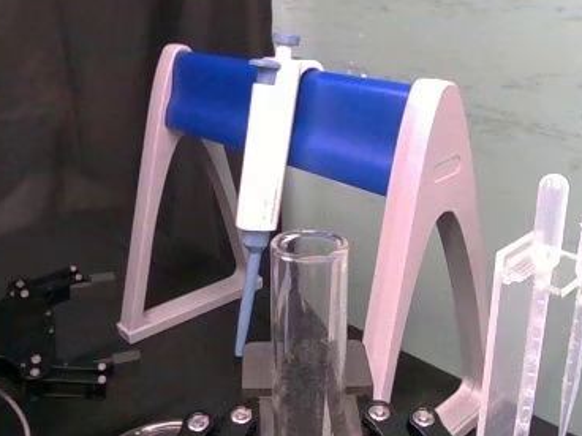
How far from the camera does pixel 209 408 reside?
1.741 ft

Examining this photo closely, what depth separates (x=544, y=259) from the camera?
1.126ft

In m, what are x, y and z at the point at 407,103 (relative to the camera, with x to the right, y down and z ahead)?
(0.067, -0.067, 0.359)

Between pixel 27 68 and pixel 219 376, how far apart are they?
0.495 metres

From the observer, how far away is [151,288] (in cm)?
70.4

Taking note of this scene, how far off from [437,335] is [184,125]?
58.1 cm

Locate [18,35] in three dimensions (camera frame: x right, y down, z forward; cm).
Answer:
(-35.3, -23.6, 76.8)

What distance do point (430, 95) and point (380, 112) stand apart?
0.129ft

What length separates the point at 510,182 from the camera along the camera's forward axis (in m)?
0.789

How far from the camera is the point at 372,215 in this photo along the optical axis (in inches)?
37.69

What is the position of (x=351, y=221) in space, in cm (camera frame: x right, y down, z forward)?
(9.5, 0.5, 99.0)

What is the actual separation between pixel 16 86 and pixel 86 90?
9.7 centimetres

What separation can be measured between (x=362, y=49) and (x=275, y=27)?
17.1cm

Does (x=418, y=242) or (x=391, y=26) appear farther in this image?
(x=391, y=26)

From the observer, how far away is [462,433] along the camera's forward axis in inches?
19.29

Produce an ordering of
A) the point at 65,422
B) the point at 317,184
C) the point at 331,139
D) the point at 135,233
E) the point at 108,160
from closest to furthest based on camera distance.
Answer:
the point at 331,139 → the point at 65,422 → the point at 135,233 → the point at 108,160 → the point at 317,184

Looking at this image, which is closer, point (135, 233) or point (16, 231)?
point (135, 233)

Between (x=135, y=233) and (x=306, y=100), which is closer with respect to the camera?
(x=306, y=100)

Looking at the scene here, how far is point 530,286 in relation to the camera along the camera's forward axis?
1.151ft

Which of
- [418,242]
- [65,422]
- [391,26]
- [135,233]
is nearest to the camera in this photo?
[418,242]

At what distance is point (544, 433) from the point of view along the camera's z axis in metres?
0.481

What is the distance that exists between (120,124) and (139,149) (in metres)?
0.052

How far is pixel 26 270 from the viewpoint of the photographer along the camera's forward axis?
73.6 centimetres
